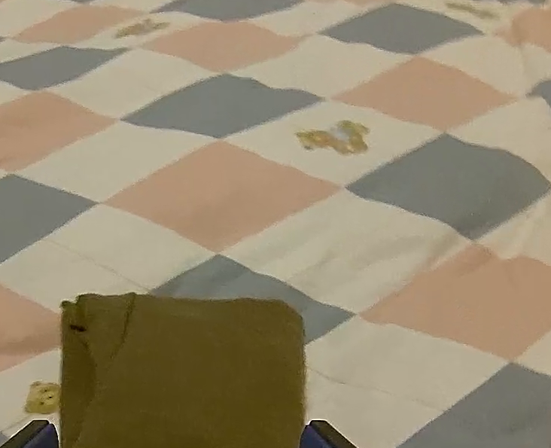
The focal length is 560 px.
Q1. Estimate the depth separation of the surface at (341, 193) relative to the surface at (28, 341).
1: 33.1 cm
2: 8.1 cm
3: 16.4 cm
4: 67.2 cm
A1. 2

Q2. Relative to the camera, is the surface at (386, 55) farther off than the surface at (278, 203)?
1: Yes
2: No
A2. 1

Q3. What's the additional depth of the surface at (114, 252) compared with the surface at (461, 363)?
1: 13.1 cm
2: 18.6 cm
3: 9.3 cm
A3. 3

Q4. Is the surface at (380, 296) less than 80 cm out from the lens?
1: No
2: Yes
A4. 2

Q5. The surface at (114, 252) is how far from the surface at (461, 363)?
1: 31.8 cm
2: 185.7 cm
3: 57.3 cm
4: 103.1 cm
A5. 1

